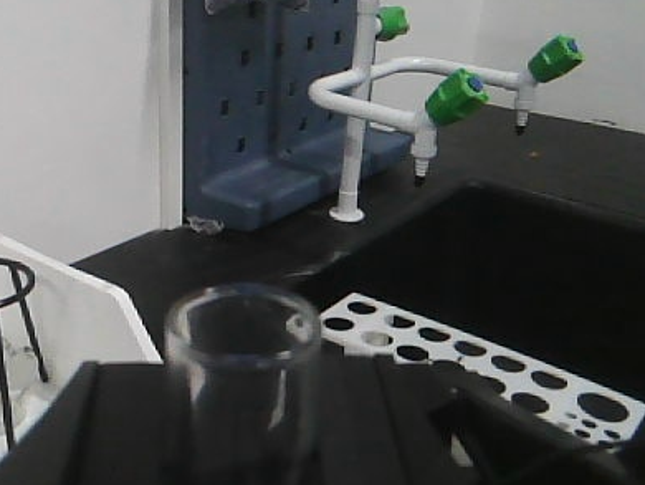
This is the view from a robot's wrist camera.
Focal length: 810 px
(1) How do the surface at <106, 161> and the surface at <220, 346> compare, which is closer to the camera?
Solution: surface at <220, 346>
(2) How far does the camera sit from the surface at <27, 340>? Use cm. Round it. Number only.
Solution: 64
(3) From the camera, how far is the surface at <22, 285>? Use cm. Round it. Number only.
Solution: 61
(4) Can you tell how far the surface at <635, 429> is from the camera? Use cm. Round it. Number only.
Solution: 55
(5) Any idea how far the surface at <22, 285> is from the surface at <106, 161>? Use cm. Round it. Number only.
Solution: 29
